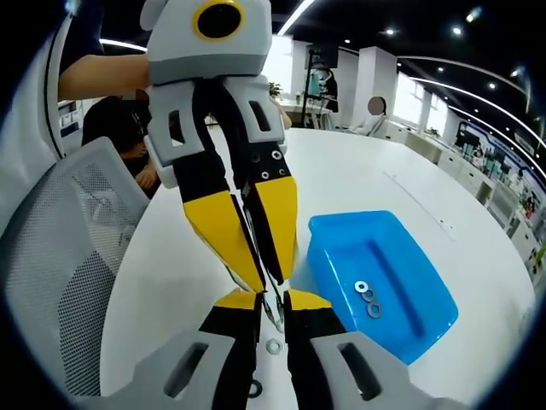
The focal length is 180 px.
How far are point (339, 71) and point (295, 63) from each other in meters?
1.116

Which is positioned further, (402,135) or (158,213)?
(402,135)

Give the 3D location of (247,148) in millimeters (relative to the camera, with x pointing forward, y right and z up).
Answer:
(87, -13, 31)

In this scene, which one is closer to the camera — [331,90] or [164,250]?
[164,250]

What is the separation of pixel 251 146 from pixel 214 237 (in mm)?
48

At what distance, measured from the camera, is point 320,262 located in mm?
168

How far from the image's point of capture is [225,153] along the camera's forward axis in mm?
471

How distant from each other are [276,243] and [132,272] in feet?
0.673

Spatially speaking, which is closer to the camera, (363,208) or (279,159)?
(279,159)

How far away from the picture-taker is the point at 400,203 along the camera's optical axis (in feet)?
1.059

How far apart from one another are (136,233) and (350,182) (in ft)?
1.388

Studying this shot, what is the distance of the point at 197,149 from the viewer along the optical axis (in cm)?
7.6

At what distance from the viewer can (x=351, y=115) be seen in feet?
12.589

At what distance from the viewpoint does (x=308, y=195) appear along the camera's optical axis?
32.1cm

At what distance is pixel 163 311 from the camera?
0.136 metres

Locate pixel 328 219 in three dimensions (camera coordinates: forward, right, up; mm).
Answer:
(188, 57, -12)

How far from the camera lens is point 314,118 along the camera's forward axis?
6.916 ft
